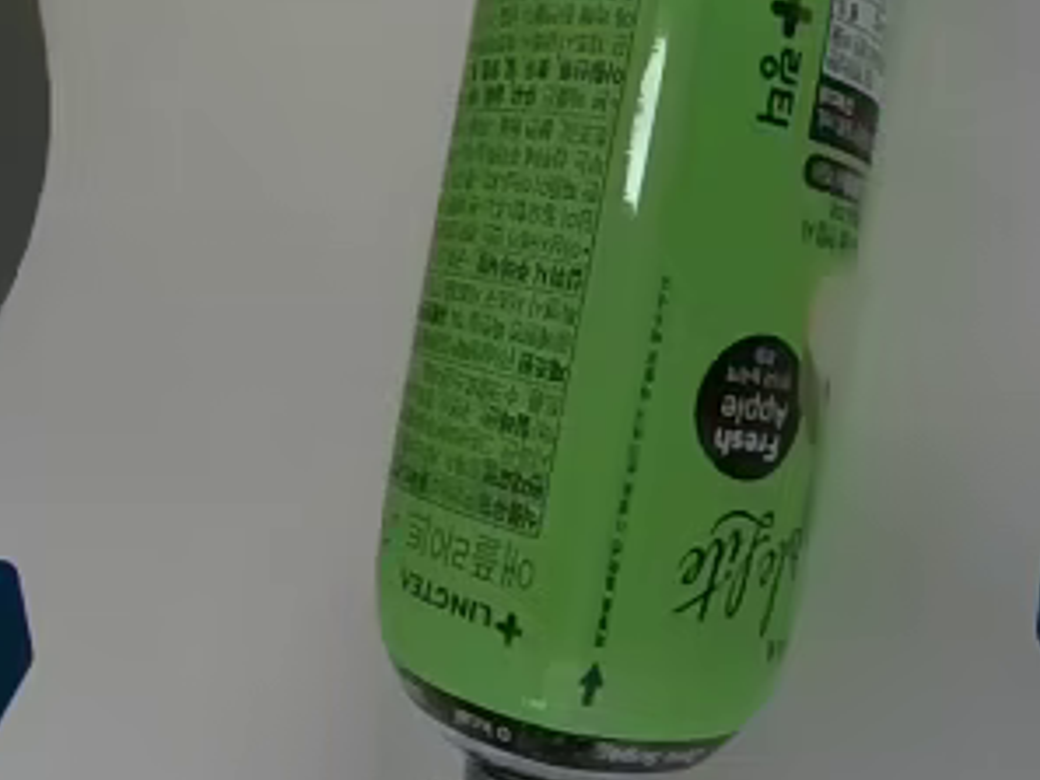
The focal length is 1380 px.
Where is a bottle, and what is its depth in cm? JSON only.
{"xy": [667, 229], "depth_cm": 18.1}
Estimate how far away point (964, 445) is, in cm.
21.7
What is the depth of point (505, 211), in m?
0.190
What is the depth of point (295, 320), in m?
0.287
